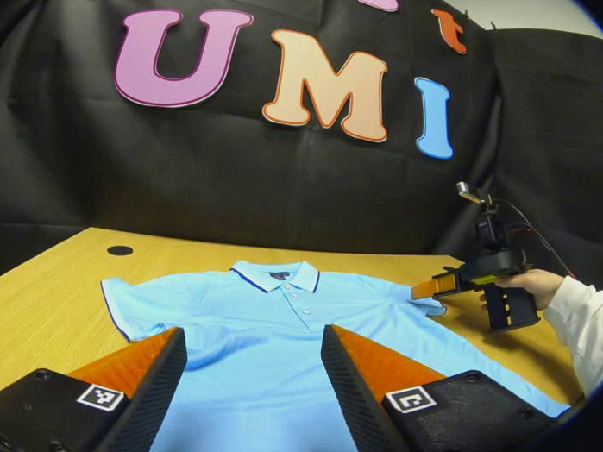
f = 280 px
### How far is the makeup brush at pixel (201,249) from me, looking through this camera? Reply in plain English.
I can't spot any makeup brush.

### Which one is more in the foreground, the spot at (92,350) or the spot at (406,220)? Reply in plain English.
Of the spot at (92,350) and the spot at (406,220), the lower depth value goes to the spot at (92,350).

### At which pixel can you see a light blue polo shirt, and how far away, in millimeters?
(268,348), 277 millimetres

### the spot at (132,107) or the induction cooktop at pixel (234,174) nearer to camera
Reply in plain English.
No induction cooktop in view, so I can't say.

